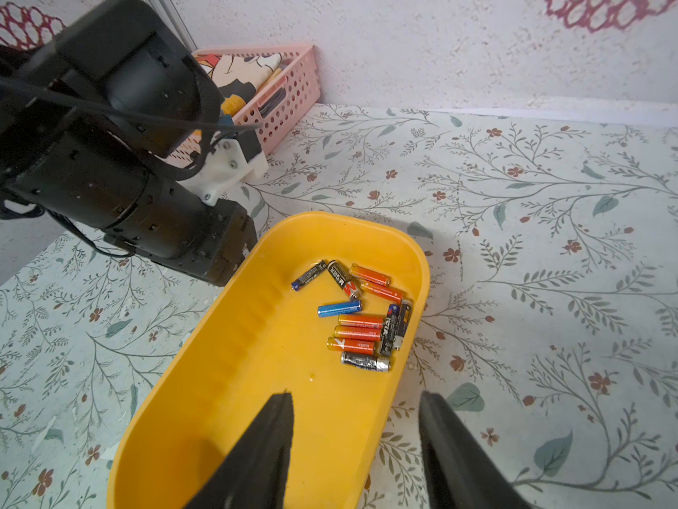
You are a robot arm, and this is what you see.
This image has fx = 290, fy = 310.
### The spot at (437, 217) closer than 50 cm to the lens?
yes

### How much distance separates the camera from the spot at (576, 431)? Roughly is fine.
From where the picture was taken, the spot at (576, 431) is about 19 cm away.

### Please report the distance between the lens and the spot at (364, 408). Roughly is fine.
The spot at (364, 408) has a depth from the camera of 23 cm.

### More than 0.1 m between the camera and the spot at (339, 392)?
yes

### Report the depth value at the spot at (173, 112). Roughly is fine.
The z-distance from the camera to the spot at (173, 112) is 18 cm.

